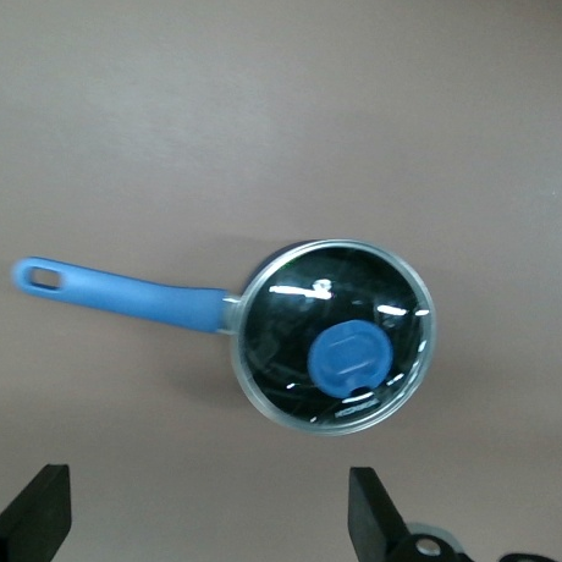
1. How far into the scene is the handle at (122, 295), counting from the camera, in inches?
Somewhere near 14.8in.
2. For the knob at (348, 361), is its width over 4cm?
Yep
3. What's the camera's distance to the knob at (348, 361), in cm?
I'd estimate 35.7cm.
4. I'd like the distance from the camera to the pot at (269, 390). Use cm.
40.9cm from the camera.
